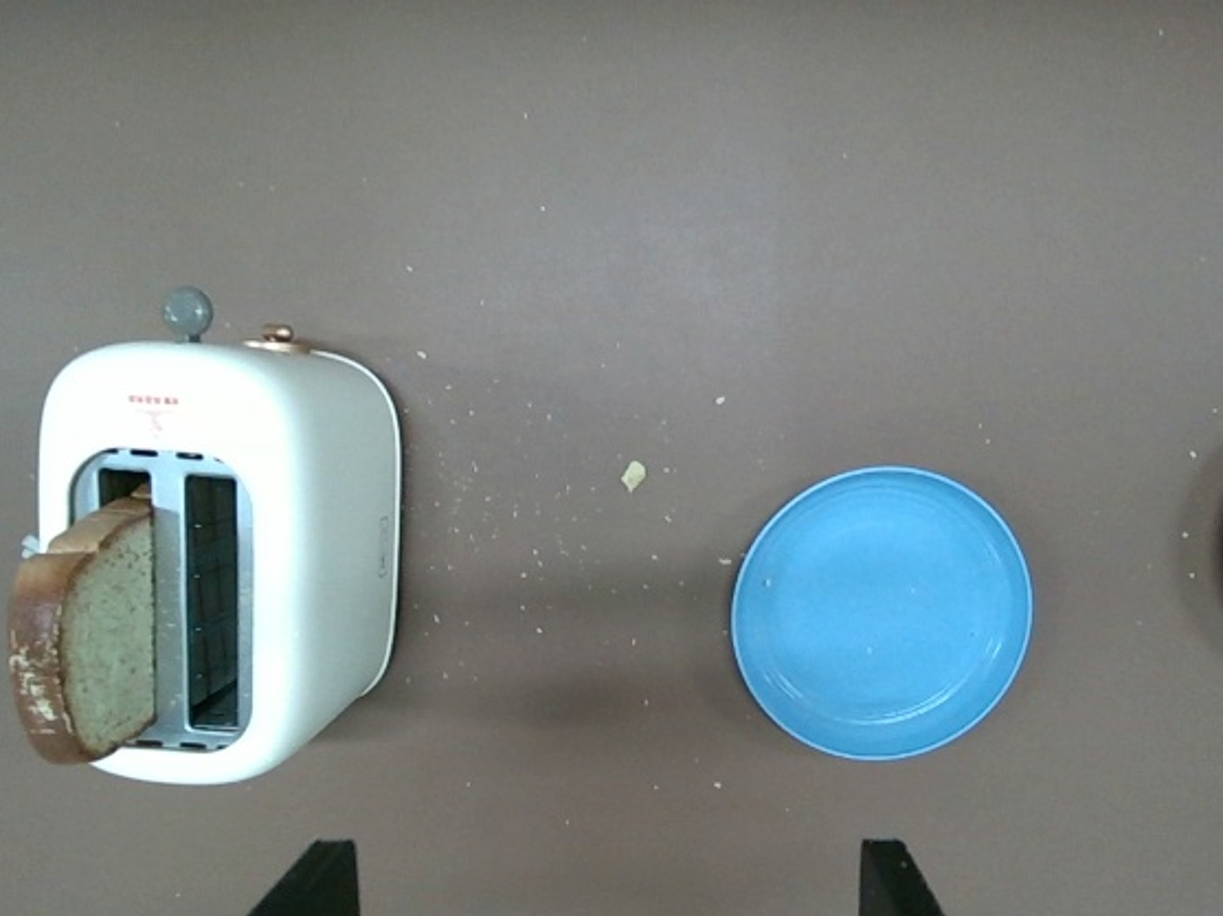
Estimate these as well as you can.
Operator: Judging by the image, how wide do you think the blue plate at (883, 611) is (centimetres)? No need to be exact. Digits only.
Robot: 20
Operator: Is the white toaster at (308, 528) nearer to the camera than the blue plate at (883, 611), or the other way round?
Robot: white toaster
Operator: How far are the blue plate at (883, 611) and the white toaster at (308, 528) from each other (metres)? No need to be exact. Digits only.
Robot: 0.36
